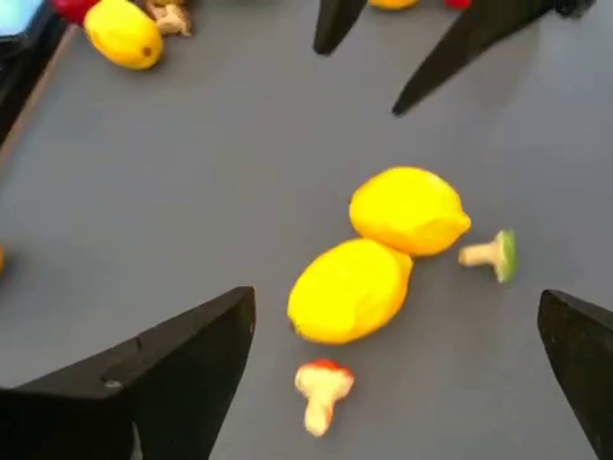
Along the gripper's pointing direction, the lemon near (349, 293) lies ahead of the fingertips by 9.1 cm.
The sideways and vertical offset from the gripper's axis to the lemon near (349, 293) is 1.7 cm left and 4.4 cm down.
